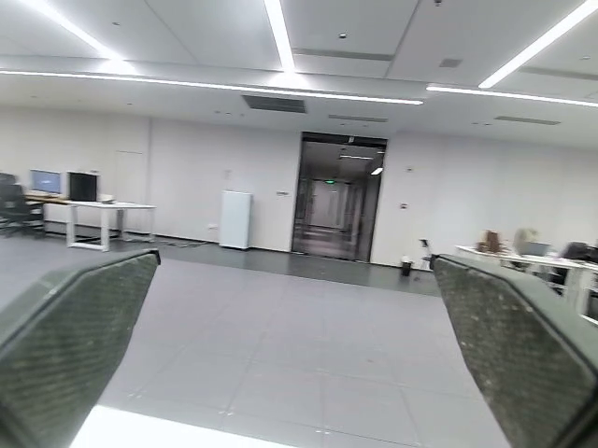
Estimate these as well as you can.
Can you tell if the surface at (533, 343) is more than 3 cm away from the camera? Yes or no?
Yes.
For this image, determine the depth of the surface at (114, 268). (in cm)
I'd estimate 7.3 cm.
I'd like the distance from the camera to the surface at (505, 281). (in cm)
Around 6.4 cm.
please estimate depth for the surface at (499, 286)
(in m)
It's roughly 0.065 m from the lens.
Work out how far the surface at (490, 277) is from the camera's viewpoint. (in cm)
The surface at (490, 277) sits about 6.8 cm away.
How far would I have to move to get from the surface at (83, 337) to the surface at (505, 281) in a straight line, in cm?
9.6 cm or so.
